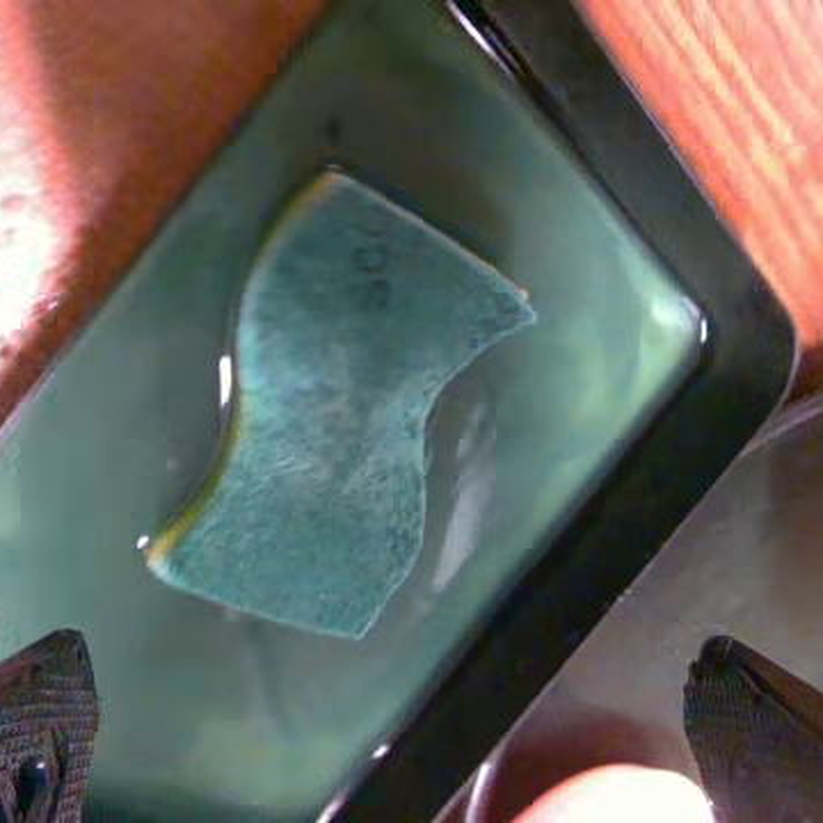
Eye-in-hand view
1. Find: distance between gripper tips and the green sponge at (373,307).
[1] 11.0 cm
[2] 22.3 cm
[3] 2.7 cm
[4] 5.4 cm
[1]
